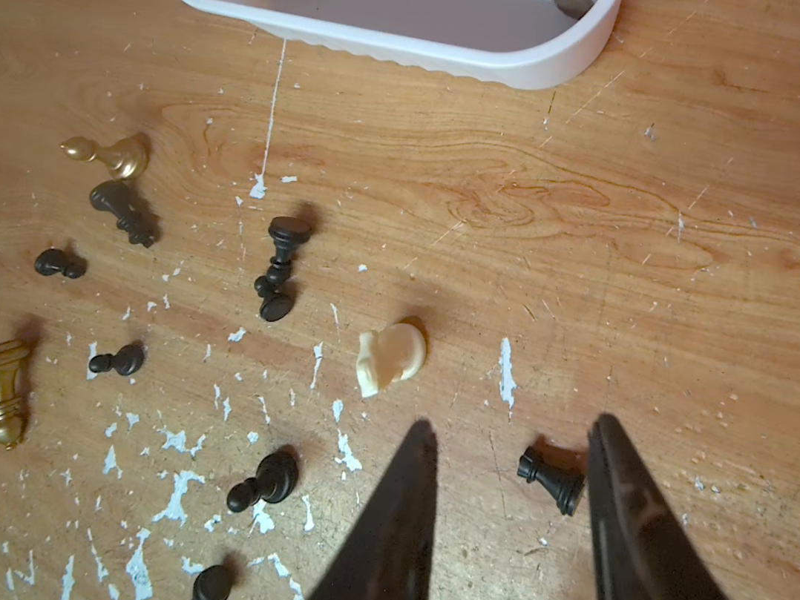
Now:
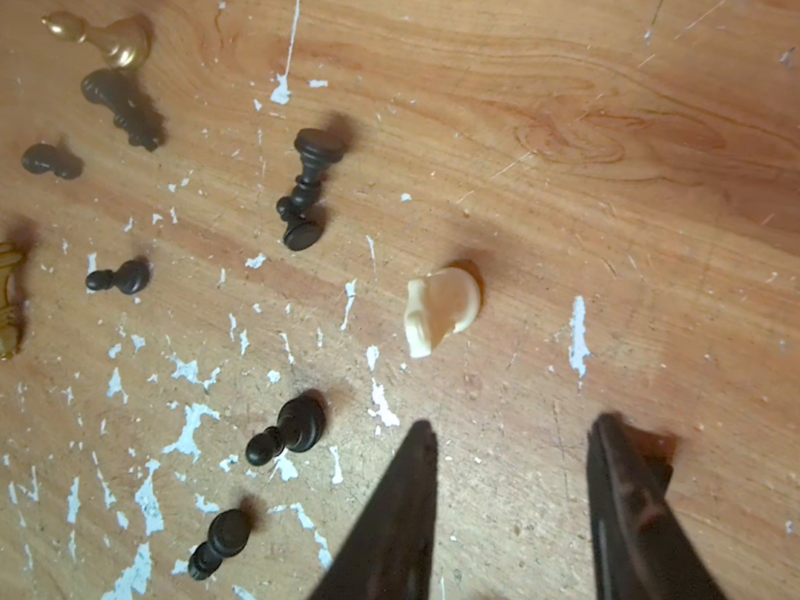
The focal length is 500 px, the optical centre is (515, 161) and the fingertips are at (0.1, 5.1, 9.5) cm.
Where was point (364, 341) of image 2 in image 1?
[330, 396]
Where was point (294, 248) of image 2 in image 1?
[269, 320]
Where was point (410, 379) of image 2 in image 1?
[370, 426]
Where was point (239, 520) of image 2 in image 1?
[222, 575]
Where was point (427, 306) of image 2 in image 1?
[374, 353]
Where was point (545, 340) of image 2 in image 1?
[479, 378]
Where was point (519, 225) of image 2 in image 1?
[454, 282]
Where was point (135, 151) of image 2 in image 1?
[134, 248]
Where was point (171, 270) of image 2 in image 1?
[163, 350]
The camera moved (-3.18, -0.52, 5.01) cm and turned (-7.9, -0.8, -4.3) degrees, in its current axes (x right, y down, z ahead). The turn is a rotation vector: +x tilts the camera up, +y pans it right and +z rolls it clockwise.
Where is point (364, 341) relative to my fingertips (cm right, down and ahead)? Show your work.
In image 1: (330, 396)
Lens distortion: small, but non-square pixels can throw off triangulation
Depth by eye ≈ 22.2 cm
Right of the camera ≈ -6.7 cm
Down from the camera ≈ 7.5 cm
Offset = (right, down, depth) − fingertips = (-6.7, 7.5, 22.2) − (0.1, 5.1, 9.5) = (-6.8, 2.4, 12.7) cm
Is that point where the fingertips would close? no
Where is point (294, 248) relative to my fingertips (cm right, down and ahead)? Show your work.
In image 1: (269, 320)
Lens distortion: small, but non-square pixels can throw off triangulation
Depth by eye ≈ 22.3 cm
Right of the camera ≈ -9.9 cm
Down from the camera ≈ 3.7 cm
Offset = (right, down, depth) − fingertips = (-9.9, 3.7, 22.3) − (0.1, 5.1, 9.5) = (-10.0, -1.4, 12.8) cm
Is that point where the fingertips would close? no
